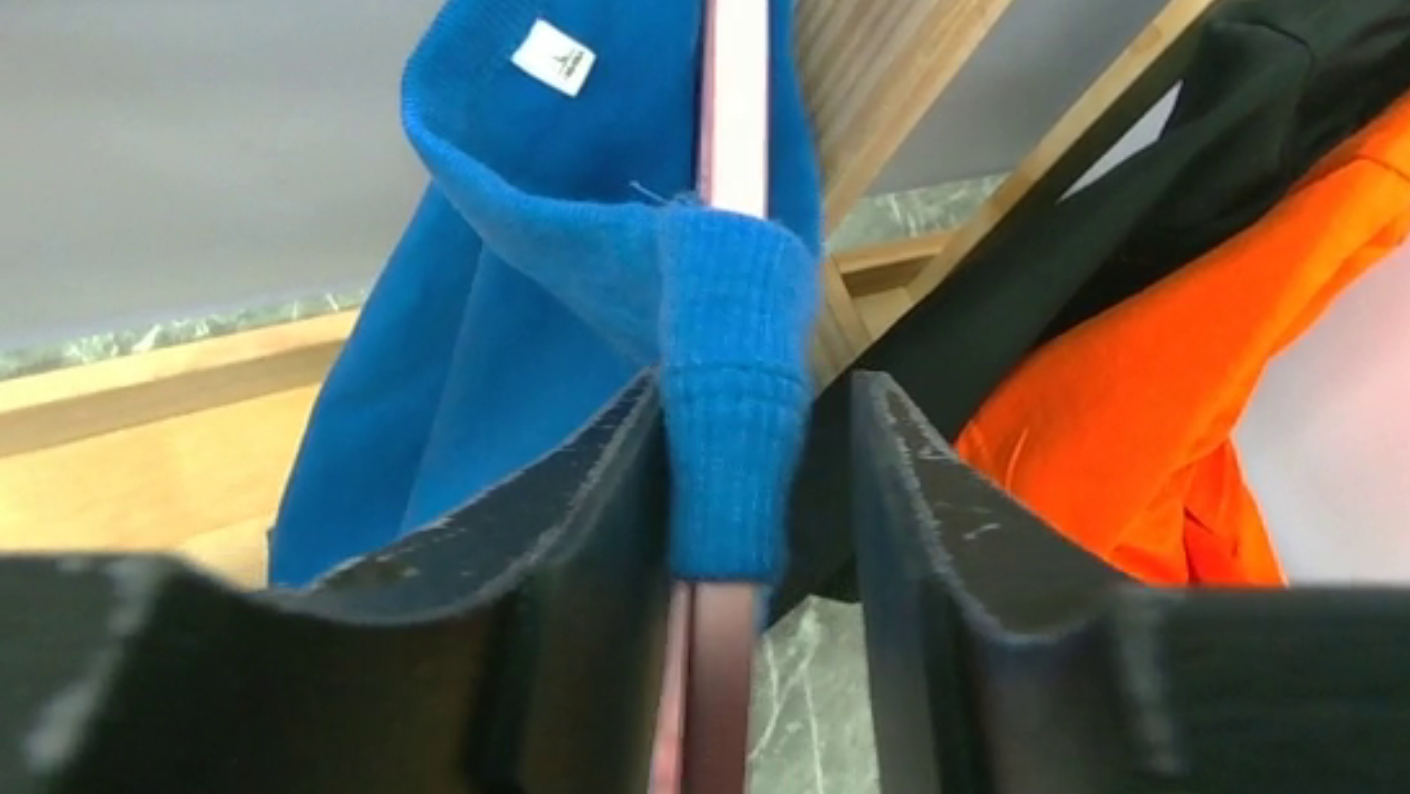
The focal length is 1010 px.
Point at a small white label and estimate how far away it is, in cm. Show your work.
Position in the image: (552, 58)
Endpoints: (523, 39), (587, 78)
Apparent size = √((587 - 523)² + (78 - 39)²) = 75 px
Actual size ≈ 1.4 cm
Depth = focal length × actual size / apparent size = 1010 × 1.4 / 75 = 18.9 cm
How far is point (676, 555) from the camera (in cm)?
11.7
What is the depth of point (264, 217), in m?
0.507
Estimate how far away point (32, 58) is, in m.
0.375
